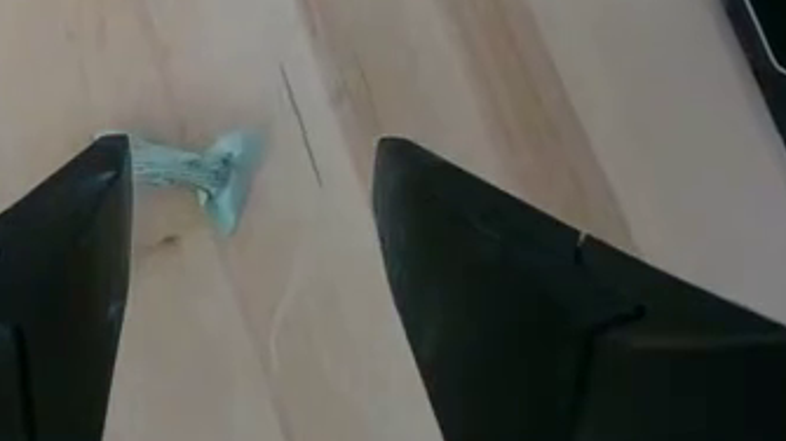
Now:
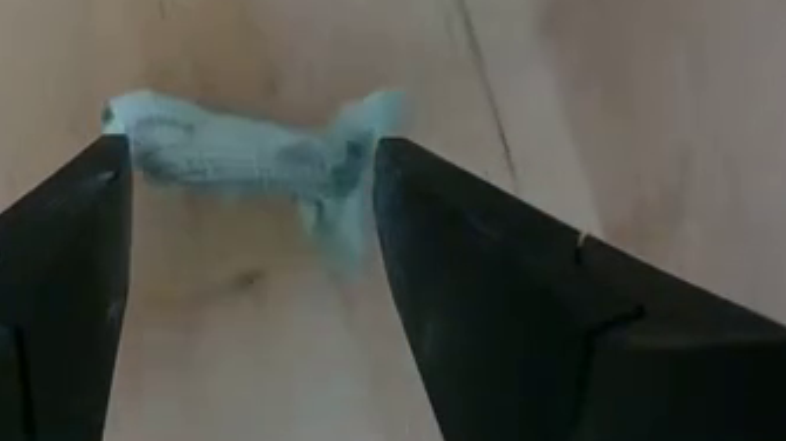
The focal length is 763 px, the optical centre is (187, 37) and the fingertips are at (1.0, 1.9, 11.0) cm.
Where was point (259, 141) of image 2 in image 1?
[174, 157]
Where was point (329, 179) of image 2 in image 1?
[212, 177]
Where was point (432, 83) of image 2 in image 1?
[270, 125]
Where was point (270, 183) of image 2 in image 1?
[180, 179]
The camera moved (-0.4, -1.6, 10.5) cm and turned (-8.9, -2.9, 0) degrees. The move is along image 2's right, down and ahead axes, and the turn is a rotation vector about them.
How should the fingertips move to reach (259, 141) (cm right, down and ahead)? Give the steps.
Same point in image 1: (174, 157)
Lens distortion: small
Without the rotation = (174, 157) rotated by (8.9, 2.9, 0) degrees = (213, 38)
Shift in y = 38 - 141 = -103 px
Pixels from centre = 38 - 37 = 1 px
Depth = (focal length × move down - pixels from centre × move ahead) / shift = (763 × (-1.6) - 1 × 10.5) / (-103) = (-1220.8 - 10.5) / (-103) = -1231.3 / (-103) = 12.0 cm
Right of the camera = (x - centre x) × depth / focal length = (259 - 187) × 12.0 / 763 = 1.1 cm
Down from the camera = (y - centre y) × depth / focal length = (141 - 37) × 12.0 / 763 = 1.6 cm
From the fingertips = (right, down, depth) - fingertips = (1.1, 1.6, 12.0) - (1.0, 1.9, 11.0) = (0.1, -0.3, 1.0) cm
Between the fingers? maybe
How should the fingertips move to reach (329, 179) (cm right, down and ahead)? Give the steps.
Same point in image 1: (212, 177)
Lens distortion: small
Without the rotation = (212, 177) rotated by (8.9, 2.9, 0) degrees = (250, 57)
Shift in y = 57 - 179 = -122 px
Pixels from centre = 57 - 37 = 20 px
Depth = (focal length × move down - pixels from centre × move ahead) / shift = (763 × (-1.6) - 20 × 10.5) / (-122) = (-1220.8 - 210) / (-122) = -1430.8 / (-122) = 11.7 cm
Right of the camera = (x - centre x) × depth / focal length = (329 - 187) × 11.7 / 763 = 2.2 cm
Down from the camera = (y - centre y) × depth / focal length = (179 - 37) × 11.7 / 763 = 2.2 cm
From the fingertips = (right, down, depth) - fingertips = (2.2, 2.2, 11.7) - (1.0, 1.9, 11.0) = (1.2, 0.3, 0.7) cm
Between the fingers? maybe
